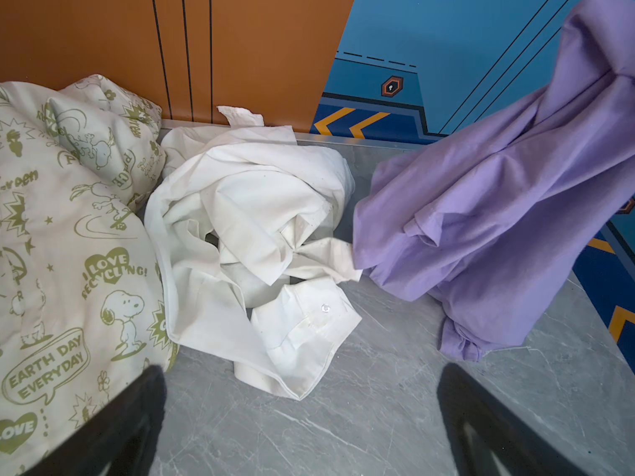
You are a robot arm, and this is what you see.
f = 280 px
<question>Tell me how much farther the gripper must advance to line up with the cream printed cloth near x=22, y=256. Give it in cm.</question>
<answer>15.4 centimeters</answer>
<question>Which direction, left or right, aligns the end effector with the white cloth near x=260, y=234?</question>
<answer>left</answer>
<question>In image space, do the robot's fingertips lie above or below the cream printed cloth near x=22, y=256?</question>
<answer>below</answer>
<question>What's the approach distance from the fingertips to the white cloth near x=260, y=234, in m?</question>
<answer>0.254 meters</answer>
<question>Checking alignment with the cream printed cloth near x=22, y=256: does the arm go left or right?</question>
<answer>left</answer>
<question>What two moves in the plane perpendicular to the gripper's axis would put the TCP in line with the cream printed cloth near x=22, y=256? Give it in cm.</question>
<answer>25.4 centimeters left, 5.3 centimeters down</answer>
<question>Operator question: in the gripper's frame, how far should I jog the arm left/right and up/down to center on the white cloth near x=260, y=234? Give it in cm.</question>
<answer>5.5 centimeters left, 8.9 centimeters down</answer>
